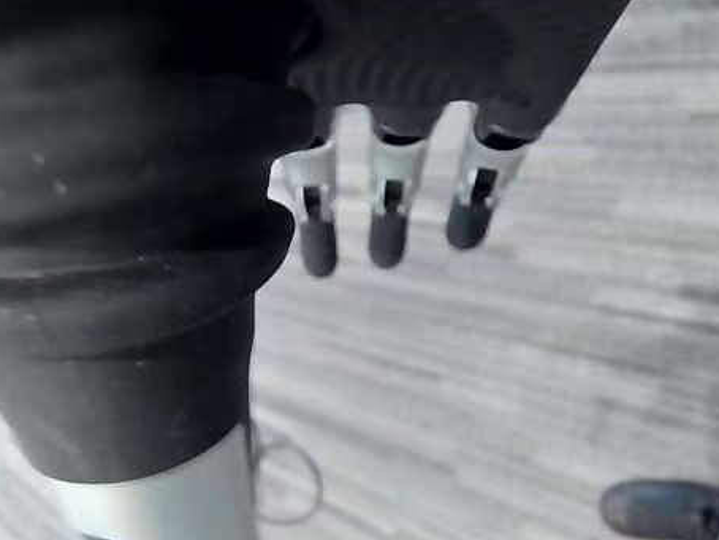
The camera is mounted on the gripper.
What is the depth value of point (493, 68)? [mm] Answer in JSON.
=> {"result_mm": 91}
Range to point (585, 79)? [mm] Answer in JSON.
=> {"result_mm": 563}
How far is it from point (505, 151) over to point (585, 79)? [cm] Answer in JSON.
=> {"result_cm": 49.7}
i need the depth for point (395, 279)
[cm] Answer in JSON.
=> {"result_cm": 71.0}
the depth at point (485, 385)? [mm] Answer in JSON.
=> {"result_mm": 627}
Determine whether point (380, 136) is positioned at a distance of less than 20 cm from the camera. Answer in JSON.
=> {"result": true}
